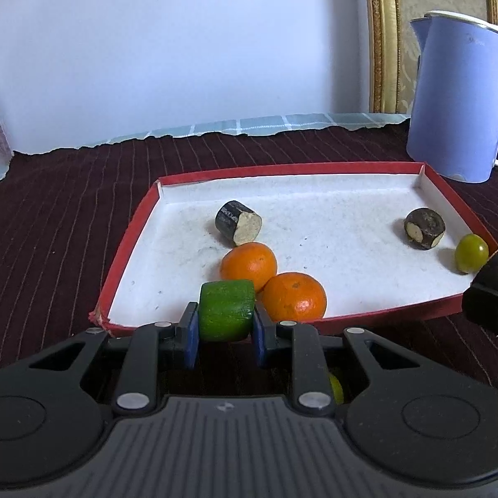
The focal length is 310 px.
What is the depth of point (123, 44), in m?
0.71
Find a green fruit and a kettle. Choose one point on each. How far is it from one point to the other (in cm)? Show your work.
Green fruit: at (226, 306), depth ≈ 13.6 cm
Kettle: at (458, 128), depth ≈ 30.5 cm
Gap across the image ≈ 35.2 cm
Depth gap = 30.5 - 13.6 = 16.9 cm
Total distance = sqrt(gap across the image^2 + depth gap^2) = sqrt(35.2^2 + 16.9^2) = 39.0 cm
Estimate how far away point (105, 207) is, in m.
0.37
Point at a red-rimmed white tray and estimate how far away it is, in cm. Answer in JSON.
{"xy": [332, 220], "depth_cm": 29.2}
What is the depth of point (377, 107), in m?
0.64
